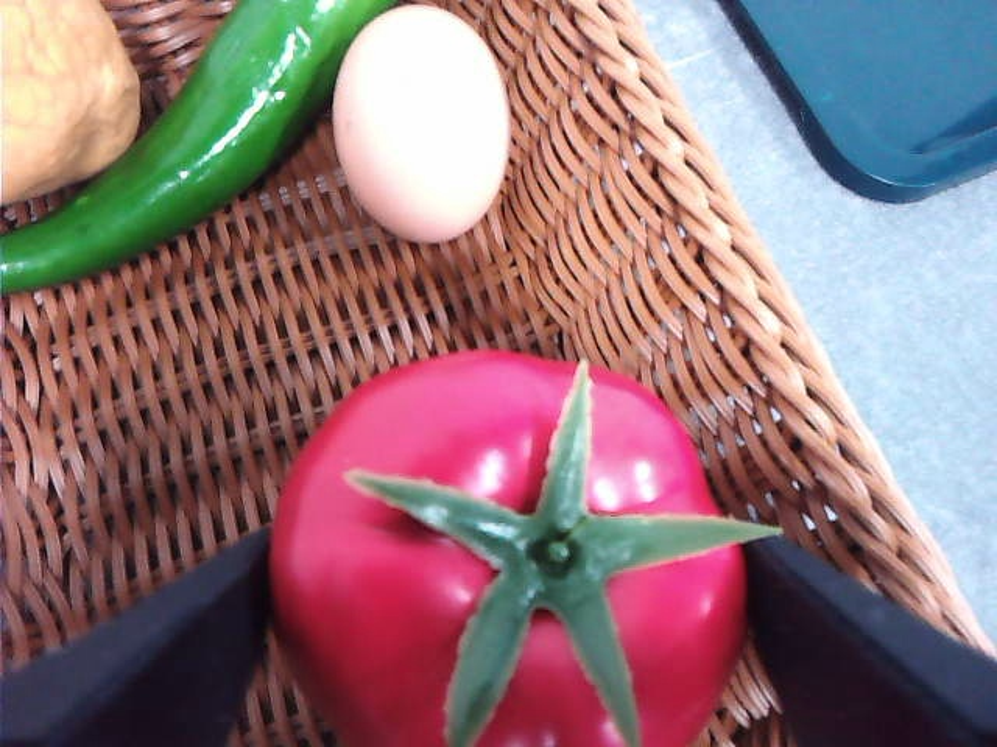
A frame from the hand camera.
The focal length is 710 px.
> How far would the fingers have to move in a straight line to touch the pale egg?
around 9.9 cm
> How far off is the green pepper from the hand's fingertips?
around 13.2 cm
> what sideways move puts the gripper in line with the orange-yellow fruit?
9.7 cm left
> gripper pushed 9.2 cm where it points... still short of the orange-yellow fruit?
no
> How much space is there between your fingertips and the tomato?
around 3.1 cm
